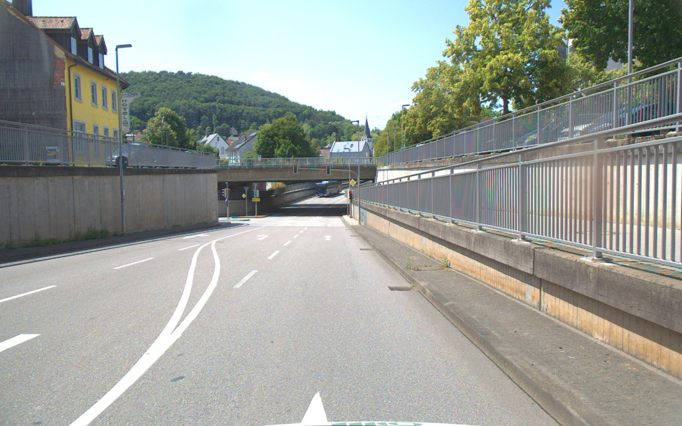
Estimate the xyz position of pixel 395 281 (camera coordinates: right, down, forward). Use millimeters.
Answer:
(1029, 1429, 11977)

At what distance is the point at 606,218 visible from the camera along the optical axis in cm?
604

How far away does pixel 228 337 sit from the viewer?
6.87 meters

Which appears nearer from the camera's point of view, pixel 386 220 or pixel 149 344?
pixel 149 344

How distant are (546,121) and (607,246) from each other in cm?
1195

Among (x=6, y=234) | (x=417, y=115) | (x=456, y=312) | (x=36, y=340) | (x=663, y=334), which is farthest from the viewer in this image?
(x=417, y=115)

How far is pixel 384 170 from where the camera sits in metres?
66.4

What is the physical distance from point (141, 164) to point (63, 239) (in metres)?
9.91

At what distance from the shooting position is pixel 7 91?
39153 mm

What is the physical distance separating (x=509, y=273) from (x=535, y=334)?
2869 millimetres

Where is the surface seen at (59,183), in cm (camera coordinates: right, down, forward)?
(-1045, -91, 2091)

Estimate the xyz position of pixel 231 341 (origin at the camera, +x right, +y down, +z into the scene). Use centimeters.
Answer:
(-134, 147, 668)

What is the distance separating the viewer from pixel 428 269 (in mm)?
12795

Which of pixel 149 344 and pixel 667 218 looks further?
pixel 149 344

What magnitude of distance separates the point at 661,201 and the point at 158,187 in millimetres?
30996

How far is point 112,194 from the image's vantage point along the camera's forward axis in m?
25.9

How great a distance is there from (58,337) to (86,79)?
4104cm

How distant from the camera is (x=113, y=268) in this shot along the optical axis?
551 inches

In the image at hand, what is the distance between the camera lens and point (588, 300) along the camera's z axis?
6.30 metres

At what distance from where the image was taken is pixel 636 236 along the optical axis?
5.43m

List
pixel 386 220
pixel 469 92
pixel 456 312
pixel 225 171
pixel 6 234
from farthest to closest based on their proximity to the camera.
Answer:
pixel 225 171
pixel 469 92
pixel 386 220
pixel 6 234
pixel 456 312

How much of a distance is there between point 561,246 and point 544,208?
527 millimetres
